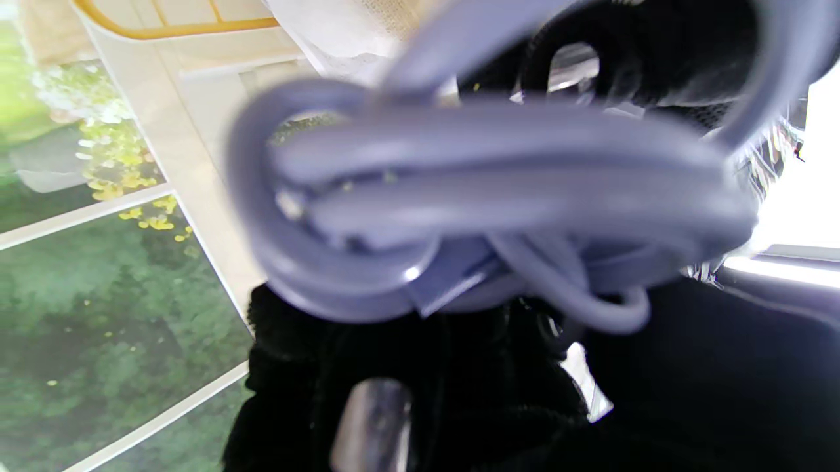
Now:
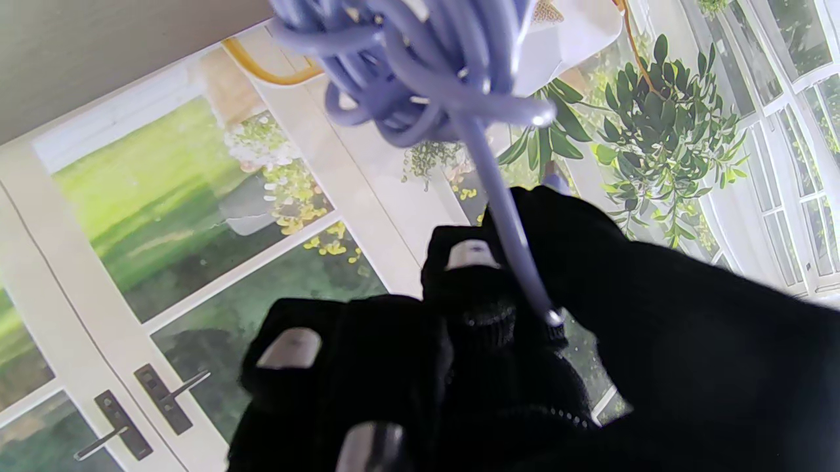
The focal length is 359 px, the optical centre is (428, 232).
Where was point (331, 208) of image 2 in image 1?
[162, 180]
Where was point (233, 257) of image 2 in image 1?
[21, 215]
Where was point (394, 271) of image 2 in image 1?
[228, 256]
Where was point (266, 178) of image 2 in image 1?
[82, 133]
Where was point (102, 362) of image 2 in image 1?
out of view
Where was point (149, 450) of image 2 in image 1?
out of view
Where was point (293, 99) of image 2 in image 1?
[134, 56]
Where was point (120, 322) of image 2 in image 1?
out of view
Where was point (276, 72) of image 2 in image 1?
[119, 21]
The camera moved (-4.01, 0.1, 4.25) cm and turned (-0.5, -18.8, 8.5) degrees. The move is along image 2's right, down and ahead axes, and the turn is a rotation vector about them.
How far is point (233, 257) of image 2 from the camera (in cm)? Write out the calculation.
Same point in image 1: (21, 215)
Lens distortion: too large to triangulate
Depth by eye ≈ 36.2 cm
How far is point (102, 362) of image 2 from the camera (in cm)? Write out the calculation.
Same point in image 1: out of view, so can't triangulate
Depth by eye ≈ 33.2 cm
